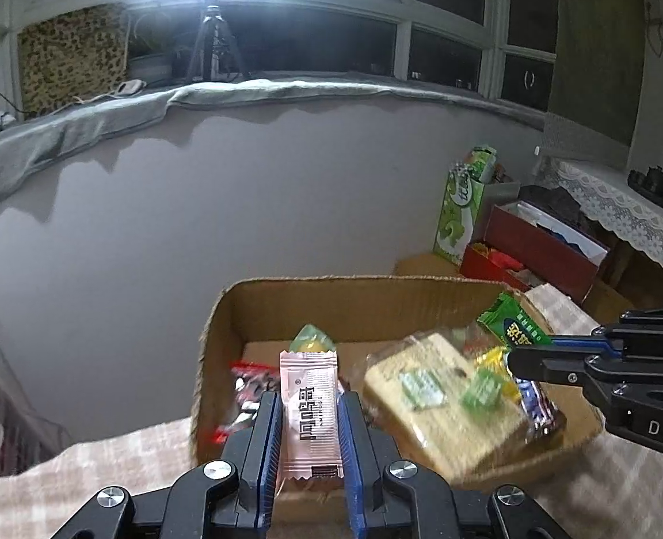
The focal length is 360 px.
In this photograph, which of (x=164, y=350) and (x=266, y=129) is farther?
(x=164, y=350)

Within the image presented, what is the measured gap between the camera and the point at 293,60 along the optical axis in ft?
4.021

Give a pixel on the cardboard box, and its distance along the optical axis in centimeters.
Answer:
(363, 303), 29.3 centimeters

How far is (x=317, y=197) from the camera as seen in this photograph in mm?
689

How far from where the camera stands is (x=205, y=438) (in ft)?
0.548

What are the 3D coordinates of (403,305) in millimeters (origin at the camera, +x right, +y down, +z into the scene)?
(62, 30, 299)

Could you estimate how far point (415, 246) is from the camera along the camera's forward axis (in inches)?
36.69

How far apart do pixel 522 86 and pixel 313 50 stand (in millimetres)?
1366

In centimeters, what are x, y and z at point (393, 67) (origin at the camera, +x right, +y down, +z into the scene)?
(30.4, -96.5, 147.5)

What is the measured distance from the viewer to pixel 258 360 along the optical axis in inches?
10.98

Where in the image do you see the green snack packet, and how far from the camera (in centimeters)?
(513, 323), 16.8 centimeters

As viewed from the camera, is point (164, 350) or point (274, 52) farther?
point (274, 52)

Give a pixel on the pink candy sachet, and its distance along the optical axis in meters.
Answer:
(309, 415), 0.117 meters

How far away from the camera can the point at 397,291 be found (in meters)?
0.293

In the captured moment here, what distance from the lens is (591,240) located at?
2.486 ft

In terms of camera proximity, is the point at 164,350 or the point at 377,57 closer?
the point at 164,350

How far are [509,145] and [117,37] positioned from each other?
1.256 metres

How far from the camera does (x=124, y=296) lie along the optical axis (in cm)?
55.6

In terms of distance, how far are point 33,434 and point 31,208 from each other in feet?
1.720

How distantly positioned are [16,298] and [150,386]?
1.170 ft
